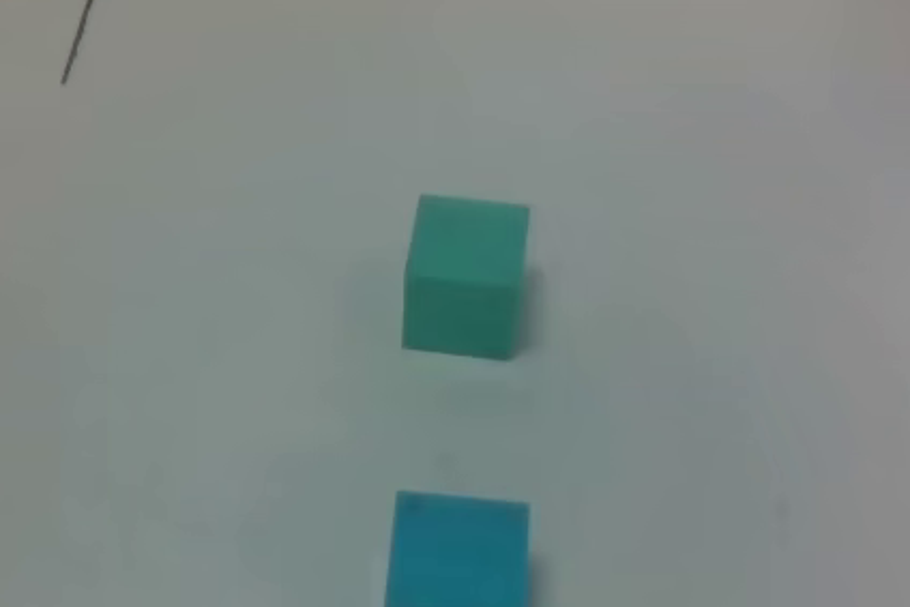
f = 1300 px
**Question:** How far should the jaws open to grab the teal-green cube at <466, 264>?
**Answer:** 42 mm.

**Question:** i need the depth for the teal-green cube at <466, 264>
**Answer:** 467 mm.

